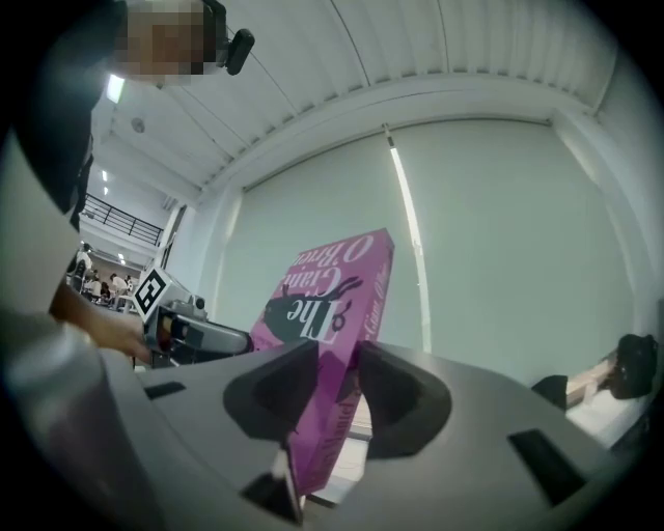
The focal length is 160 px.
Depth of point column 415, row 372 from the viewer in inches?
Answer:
2.5
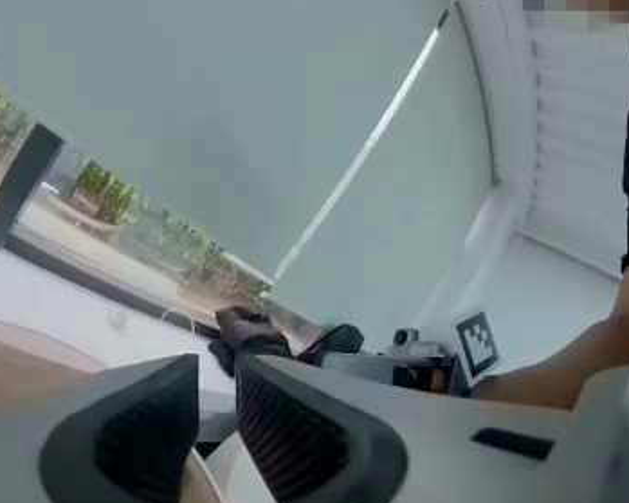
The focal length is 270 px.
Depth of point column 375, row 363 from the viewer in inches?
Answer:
9.2
